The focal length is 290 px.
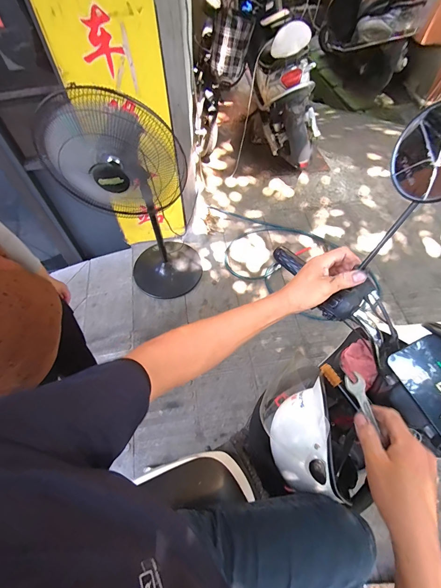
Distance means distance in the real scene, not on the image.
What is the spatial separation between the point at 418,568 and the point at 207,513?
341 millimetres

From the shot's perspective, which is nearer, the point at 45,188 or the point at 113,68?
the point at 113,68

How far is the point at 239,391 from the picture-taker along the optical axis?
136.2 cm

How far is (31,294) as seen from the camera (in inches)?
23.78

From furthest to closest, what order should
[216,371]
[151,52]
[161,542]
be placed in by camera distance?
[216,371] > [151,52] > [161,542]

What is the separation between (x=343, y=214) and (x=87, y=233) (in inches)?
65.90

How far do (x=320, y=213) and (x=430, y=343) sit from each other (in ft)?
5.239

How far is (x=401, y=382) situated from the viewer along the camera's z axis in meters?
0.490

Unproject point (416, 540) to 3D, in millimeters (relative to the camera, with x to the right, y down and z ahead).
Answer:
(189, 237, 276)

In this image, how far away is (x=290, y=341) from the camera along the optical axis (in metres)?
1.486

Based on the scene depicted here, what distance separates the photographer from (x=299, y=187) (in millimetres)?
2007

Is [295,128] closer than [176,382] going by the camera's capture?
No

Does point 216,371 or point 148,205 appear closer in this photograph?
point 148,205

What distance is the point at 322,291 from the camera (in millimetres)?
431

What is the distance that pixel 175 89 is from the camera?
44.92 inches

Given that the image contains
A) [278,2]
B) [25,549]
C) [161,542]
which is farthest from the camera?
[278,2]

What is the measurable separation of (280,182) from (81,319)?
1.572 m

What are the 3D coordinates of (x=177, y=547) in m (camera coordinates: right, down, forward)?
(-0.042, 0.251, 0.282)

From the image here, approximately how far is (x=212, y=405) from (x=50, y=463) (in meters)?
1.193

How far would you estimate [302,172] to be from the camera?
204.5 cm

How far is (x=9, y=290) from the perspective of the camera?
557 mm

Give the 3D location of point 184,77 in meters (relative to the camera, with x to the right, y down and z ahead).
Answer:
(-0.143, -0.866, 1.144)

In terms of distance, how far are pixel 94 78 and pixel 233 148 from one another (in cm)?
128.0
